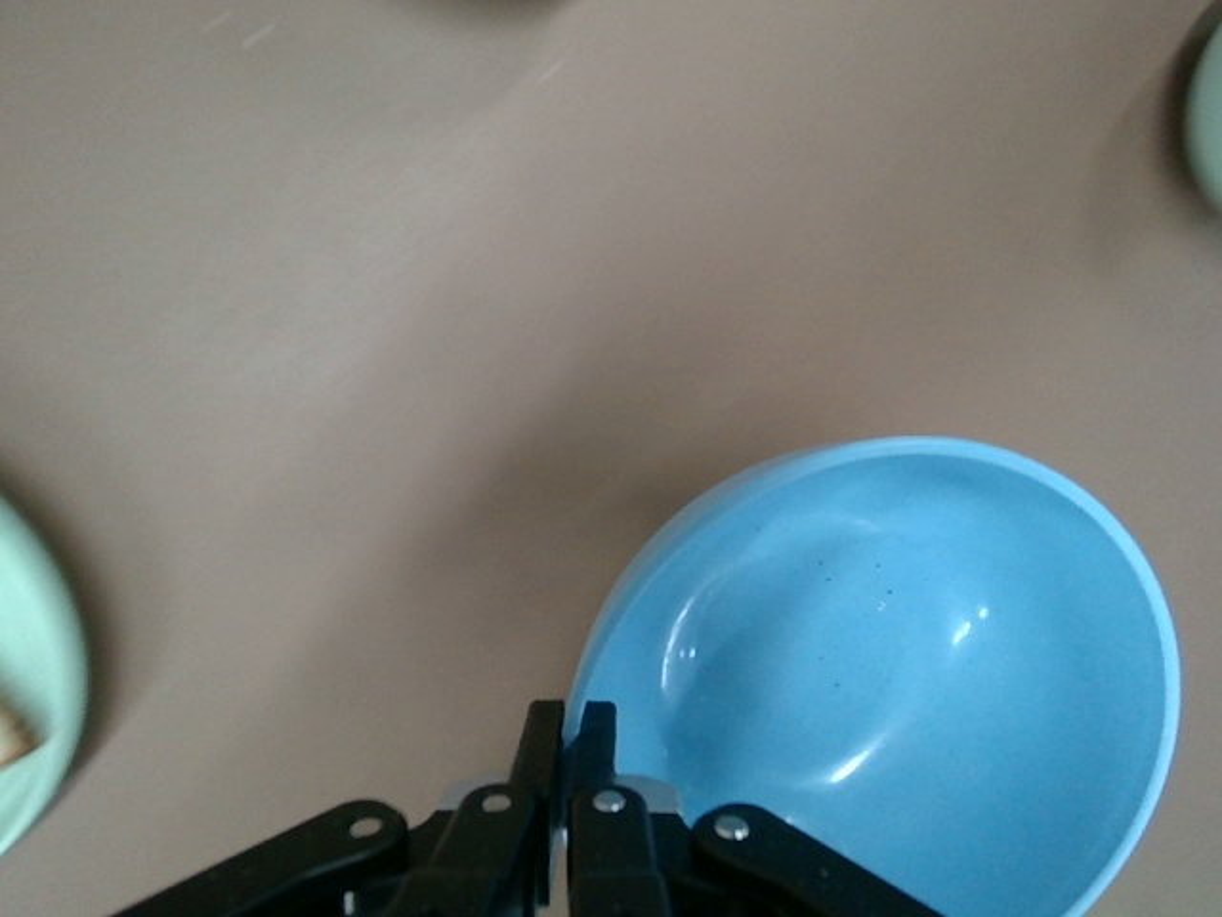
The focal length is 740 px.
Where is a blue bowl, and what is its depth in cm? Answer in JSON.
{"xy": [902, 644], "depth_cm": 17.4}
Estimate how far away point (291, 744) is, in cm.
31.3
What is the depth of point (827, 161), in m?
0.318
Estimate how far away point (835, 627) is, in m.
0.173
